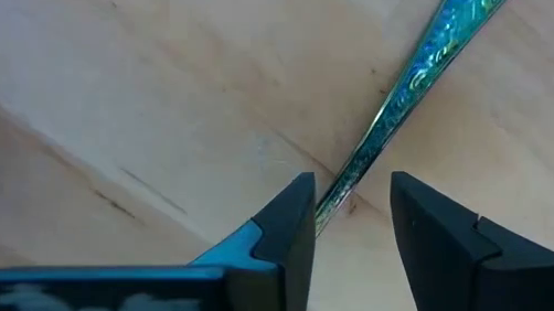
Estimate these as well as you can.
[INFO] lateral correction for the iridescent teal utensil at (439, 44): right
[INFO] end effector to the iridescent teal utensil at (439, 44) axial (mm): 6
[INFO] vertical error from the gripper's centerline to the iridescent teal utensil at (439, 44), wrist view (mm): up by 43
